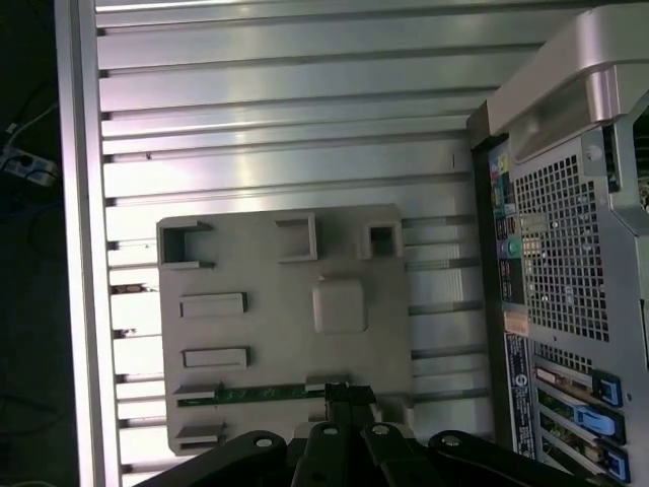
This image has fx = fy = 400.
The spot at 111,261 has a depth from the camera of 0.359 m.
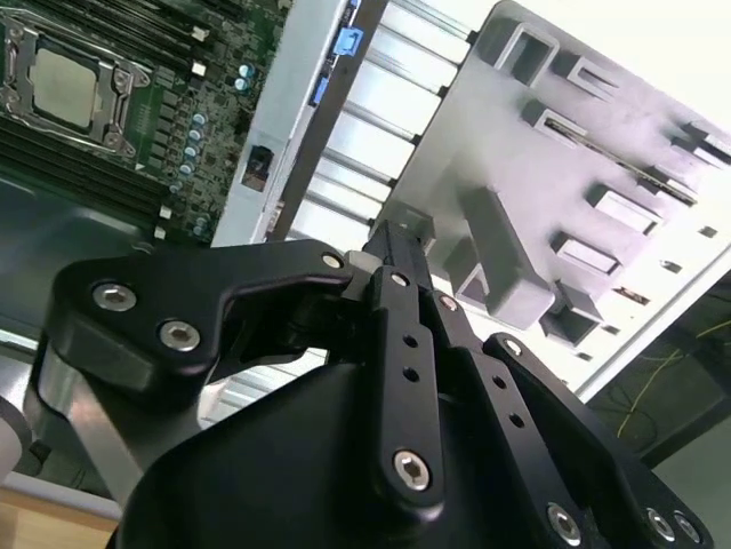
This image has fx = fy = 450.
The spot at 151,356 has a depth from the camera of 0.067 m.
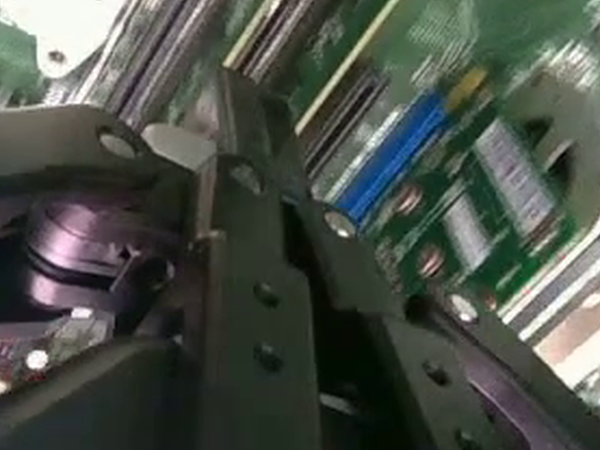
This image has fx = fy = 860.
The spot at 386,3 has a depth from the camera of 0.170 m.
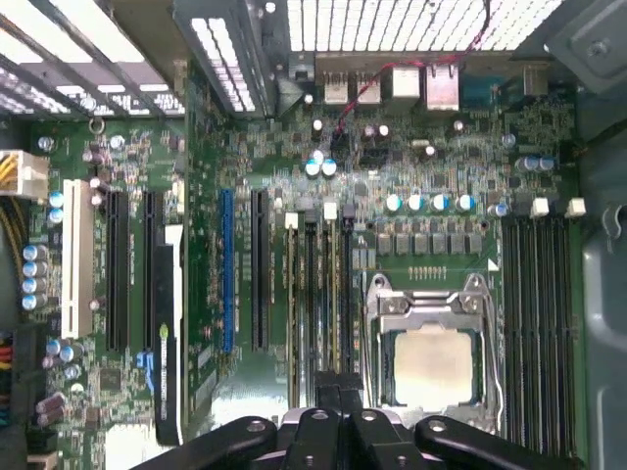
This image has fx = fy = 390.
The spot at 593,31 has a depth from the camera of 0.158 m.
